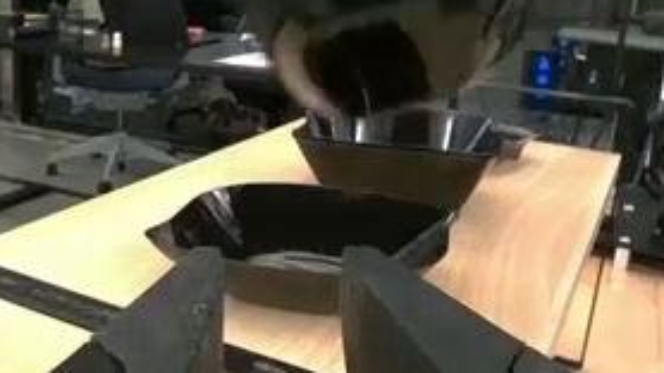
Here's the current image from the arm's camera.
How distant is the surface at (x=378, y=340) from the surface at (x=615, y=271)? Use mm. Answer: Straight line: 686mm.
dist the surface at (x=242, y=80) to the surface at (x=421, y=333)? Use mm. Answer: Close to 1921mm.
Work out how far the surface at (x=421, y=333) is from the camera's viewpoint. Use mm. Answer: Approximately 80mm.
Of the surface at (x=615, y=271) and the surface at (x=378, y=340), is the latter farther from the camera? Write 1 for yes and 0 for no. Answer: 0
What is the Euclidean distance between the surface at (x=51, y=49) and the surface at (x=658, y=202)? Use mm. Answer: Looks like 1960mm.
